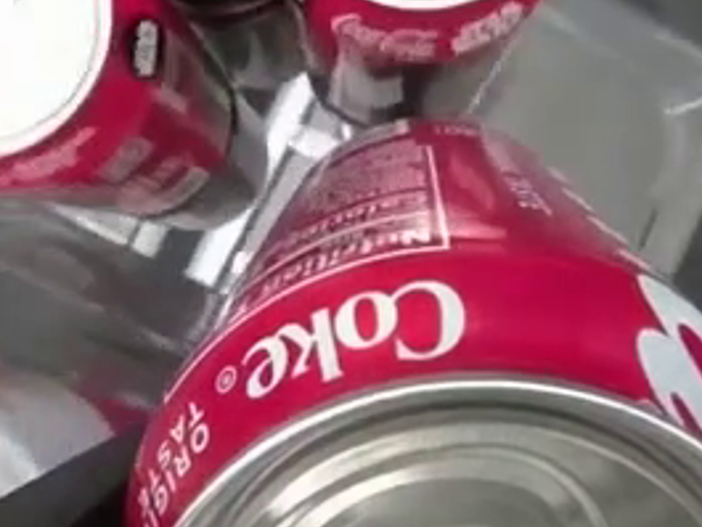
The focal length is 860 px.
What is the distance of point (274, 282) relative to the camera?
89 mm

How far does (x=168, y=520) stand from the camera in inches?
2.91

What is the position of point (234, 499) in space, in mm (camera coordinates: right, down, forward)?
(-9, 19, 68)

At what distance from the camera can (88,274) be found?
11.68 inches

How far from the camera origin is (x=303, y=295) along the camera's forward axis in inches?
3.19

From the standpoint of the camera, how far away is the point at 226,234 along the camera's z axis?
29.5 cm

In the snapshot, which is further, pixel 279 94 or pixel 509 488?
pixel 279 94

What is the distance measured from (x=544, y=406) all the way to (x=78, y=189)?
153mm

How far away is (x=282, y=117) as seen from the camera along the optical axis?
0.293 m

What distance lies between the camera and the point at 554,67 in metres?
0.293

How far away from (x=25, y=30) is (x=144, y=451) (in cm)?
11.4

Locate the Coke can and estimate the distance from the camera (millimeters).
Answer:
(480, 493), 69 millimeters

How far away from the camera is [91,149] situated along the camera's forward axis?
178 millimetres

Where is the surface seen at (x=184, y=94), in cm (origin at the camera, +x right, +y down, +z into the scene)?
(-3.9, -3.9, 20.4)

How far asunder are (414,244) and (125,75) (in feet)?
0.361

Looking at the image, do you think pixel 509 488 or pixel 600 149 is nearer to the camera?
pixel 509 488

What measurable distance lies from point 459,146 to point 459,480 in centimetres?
6.4

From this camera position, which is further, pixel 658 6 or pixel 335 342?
pixel 658 6
